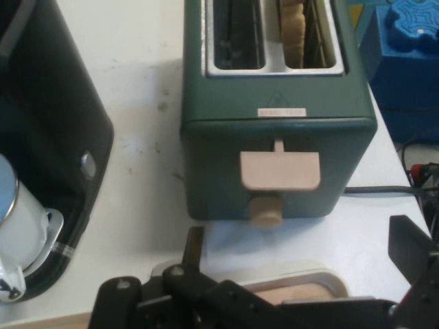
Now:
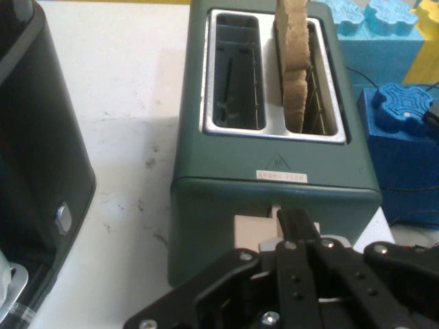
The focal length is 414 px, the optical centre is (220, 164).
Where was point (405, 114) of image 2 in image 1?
[418, 31]
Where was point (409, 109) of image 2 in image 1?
[423, 25]
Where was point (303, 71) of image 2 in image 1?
[300, 5]
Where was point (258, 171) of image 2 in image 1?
[259, 109]
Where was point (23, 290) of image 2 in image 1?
[61, 231]
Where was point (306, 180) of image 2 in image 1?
[305, 114]
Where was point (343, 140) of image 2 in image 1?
[342, 71]
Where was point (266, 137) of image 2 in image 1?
[266, 75]
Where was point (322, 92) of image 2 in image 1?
[321, 24]
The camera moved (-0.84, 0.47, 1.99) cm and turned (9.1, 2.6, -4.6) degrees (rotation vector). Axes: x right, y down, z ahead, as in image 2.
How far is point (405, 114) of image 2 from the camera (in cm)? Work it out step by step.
In image 1: (418, 31)
Lens distortion: small
Without the rotation = (418, 31) rotated by (-9.1, -2.6, 4.6) degrees = (396, 117)
Disparity in x = 396 - 405 = -9 px, too small to triangulate
Depth by eye ≈ 83.3 cm
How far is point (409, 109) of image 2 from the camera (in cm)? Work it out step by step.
In image 1: (423, 25)
Lens distortion: small
Without the rotation = (423, 25) rotated by (-9.1, -2.6, 4.6) degrees = (401, 112)
Disparity in x = 401 - 409 = -8 px, too small to triangulate
Depth by eye ≈ 84.3 cm
